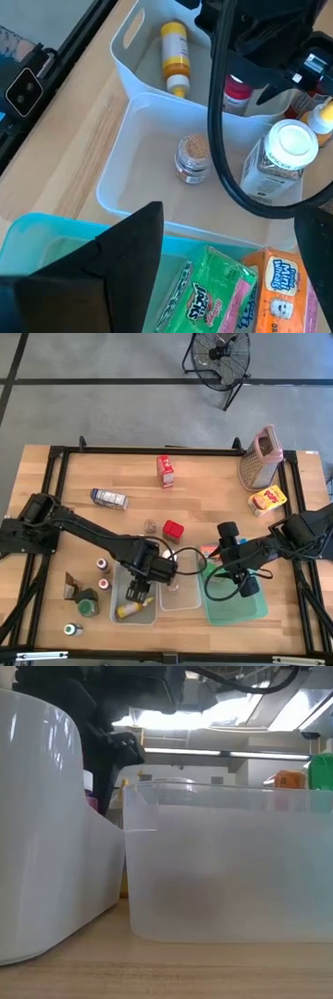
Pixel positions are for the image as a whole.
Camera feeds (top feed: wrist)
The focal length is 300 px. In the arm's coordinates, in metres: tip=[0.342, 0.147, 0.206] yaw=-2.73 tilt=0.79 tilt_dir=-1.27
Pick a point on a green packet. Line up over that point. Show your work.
Green packet: pixel (205, 287)
Where the gripper would land: (202, 253)
Offset right in the image ≈ 0.002 m
Offset up in the image ≈ -0.020 m
Image right, in the arm's axes = (cos(yaw), sin(yaw)) = (cos(-2.73), sin(-2.73)) = (-0.916, -0.400)
Image up, in the arm's axes = (-sin(yaw), cos(yaw)) = (0.400, -0.916)
Move = offset right × image right + offset up × image up = 0.002 × (-0.916, -0.400) + (-0.020) × (0.400, -0.916) = (-0.010, 0.018) m
New position = tip + move = (0.342, 0.147) + (-0.010, 0.018) = (0.332, 0.165) m
Length of the move = √((-0.010)² + 0.018²) = 0.021 m
Lined up already (within 0.02 m)? 0.021 ≥ 0.02, so no
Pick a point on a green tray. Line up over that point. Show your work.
Green tray: pixel (40, 250)
Where the gripper would land: (202, 253)
Offset right in the image ≈ -0.146 m
Offset up in the image ≈ 0.016 m
Image right, in the arm's axes = (cos(yaw), sin(yaw)) = (cos(-2.73), sin(-2.73)) = (-0.916, -0.400)
Image up, in the arm's axes = (-sin(yaw), cos(yaw)) = (0.400, -0.916)
Move = offset right × image right + offset up × image up = -0.146 × (-0.916, -0.400) + 0.016 × (0.400, -0.916) = (0.140, 0.044) m
New position = tip + move = (0.342, 0.147) + (0.140, 0.044) = (0.482, 0.191) m
Length of the move = √(0.140² + 0.044²) = 0.147 m
Lined up already (within 0.02 m)? 0.147 ≥ 0.02, so no
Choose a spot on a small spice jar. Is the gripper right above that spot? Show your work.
Small spice jar: pixel (192, 157)
Where the gripper would land: (202, 253)
Offset right in the image ≈ -0.004 m
Offset up in the image ≈ 0.099 m
Image right, in the arm's axes = (cos(yaw), sin(yaw)) = (cos(-2.73), sin(-2.73)) = (-0.916, -0.400)
Image up, in the arm's axes = (-sin(yaw), cos(yaw)) = (0.400, -0.916)
Move = offset right × image right + offset up × image up = -0.004 × (-0.916, -0.400) + 0.099 × (0.400, -0.916) = (0.043, -0.089) m
New position = tip + move = (0.342, 0.147) + (0.043, -0.089) = (0.385, 0.058) m
Length of the move = √(0.043² + (-0.089)²) = 0.099 m
Lined up (within 0.02 m)? 0.099 ≥ 0.02, so no
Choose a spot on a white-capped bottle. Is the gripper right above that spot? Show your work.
White-capped bottle: pixel (279, 161)
Where the gripper would land: (202, 253)
Offset right in the image ≈ 0.067 m
Offset up in the image ≈ 0.079 m
Image right, in the arm's axes = (cos(yaw), sin(yaw)) = (cos(-2.73), sin(-2.73)) = (-0.916, -0.400)
Image up, in the arm's axes = (-sin(yaw), cos(yaw)) = (0.400, -0.916)
Move = offset right × image right + offset up × image up = 0.067 × (-0.916, -0.400) + 0.079 × (0.400, -0.916) = (-0.030, -0.099) m
New position = tip + move = (0.342, 0.147) + (-0.030, -0.099) = (0.312, 0.048) m
Length of the move = √((-0.030)² + (-0.099)²) = 0.103 m
Lined up (within 0.02 m)? 0.103 ≥ 0.02, so no
